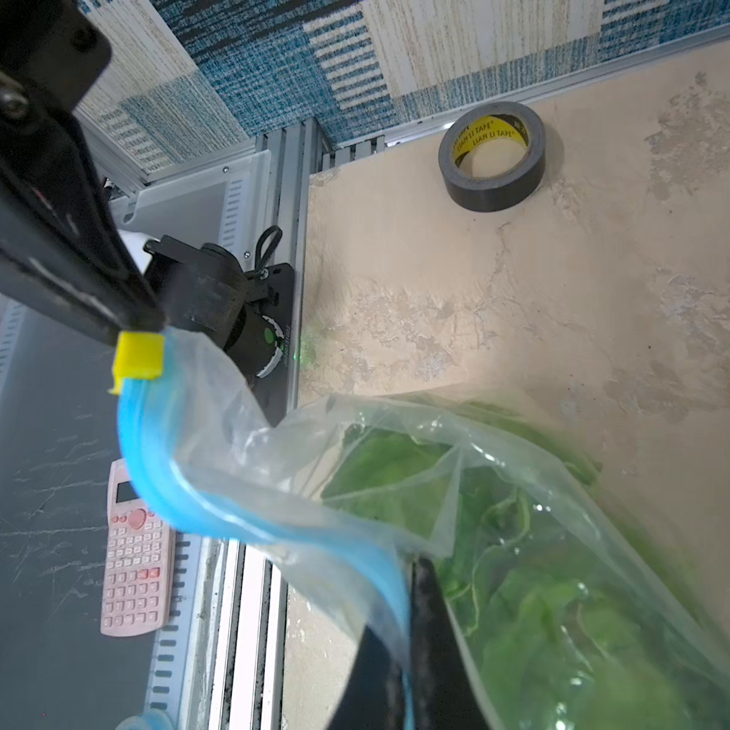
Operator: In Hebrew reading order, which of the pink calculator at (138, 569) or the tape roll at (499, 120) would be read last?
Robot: The pink calculator
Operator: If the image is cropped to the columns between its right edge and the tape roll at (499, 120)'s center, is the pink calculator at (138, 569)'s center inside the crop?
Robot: No
